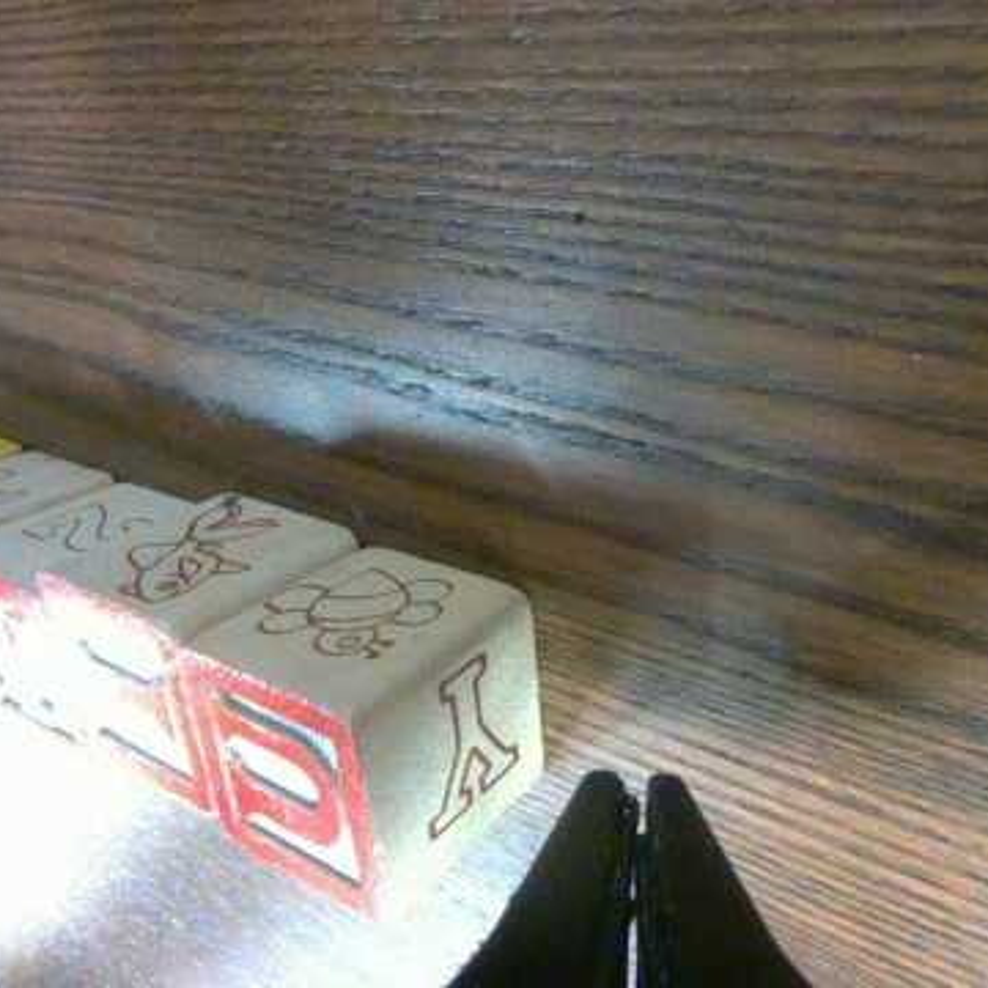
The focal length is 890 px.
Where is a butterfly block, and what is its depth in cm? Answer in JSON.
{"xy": [366, 681], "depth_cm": 9.7}
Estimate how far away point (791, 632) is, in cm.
9.7
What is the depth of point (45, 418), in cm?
16.7
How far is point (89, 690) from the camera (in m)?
0.123
